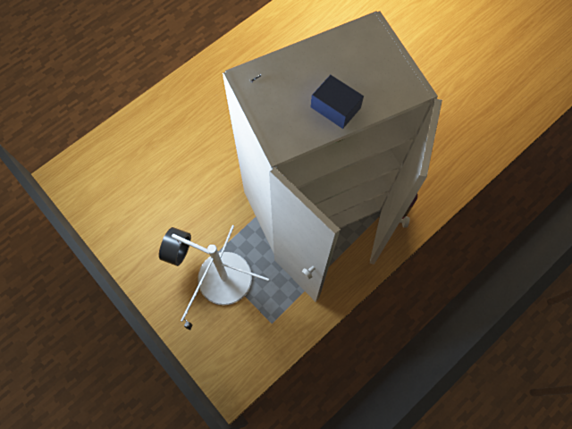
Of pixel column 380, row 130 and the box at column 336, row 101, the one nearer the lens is the box at column 336, row 101.
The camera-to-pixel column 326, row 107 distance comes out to 3 feet.
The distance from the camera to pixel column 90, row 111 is 8 feet.
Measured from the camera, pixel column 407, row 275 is 7 feet away.
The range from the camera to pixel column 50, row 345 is 7 feet.
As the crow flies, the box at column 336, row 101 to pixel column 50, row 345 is 6 feet.
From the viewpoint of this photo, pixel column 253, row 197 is 5 feet away.
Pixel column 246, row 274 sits 5 feet from the camera.
